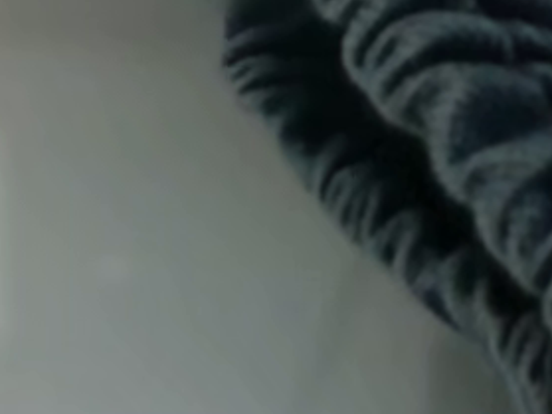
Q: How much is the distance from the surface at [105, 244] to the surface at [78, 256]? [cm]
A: 0.6
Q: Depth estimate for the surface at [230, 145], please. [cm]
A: 24.1
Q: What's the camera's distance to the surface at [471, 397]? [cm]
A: 25.7
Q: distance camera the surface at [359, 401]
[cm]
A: 25.2
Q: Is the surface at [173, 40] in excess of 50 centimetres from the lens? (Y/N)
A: N
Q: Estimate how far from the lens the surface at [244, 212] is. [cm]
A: 24.3
